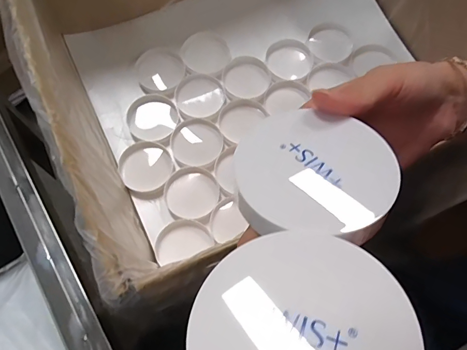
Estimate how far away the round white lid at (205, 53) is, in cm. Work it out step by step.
Endpoints: (179, 53), (230, 53)
Actual span ≈ 8.4 cm
Span in the image = 230 - 179 = 51 px
Focal length ≈ 360 px
Depth = focal length * actual span / span in the image = 360 * 8.4 / 51 = 59.3 cm
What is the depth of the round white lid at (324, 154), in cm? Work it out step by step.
Endpoints: (234, 177), (401, 177)
Actual span ≈ 8.2 cm
Span in the image = 401 - 234 = 167 px
Depth = focal length * actual span / span in the image = 360 * 8.2 / 167 = 17.7 cm
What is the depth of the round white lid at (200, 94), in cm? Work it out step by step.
Endpoints: (174, 97), (225, 97)
Actual span ≈ 8.0 cm
Span in the image = 225 - 174 = 51 px
Depth = focal length * actual span / span in the image = 360 * 8.0 / 51 = 56.5 cm
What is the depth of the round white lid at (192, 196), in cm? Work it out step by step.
Endpoints: (164, 193), (220, 193)
Actual span ≈ 7.9 cm
Span in the image = 220 - 164 = 56 px
Depth = focal length * actual span / span in the image = 360 * 7.9 / 56 = 50.8 cm
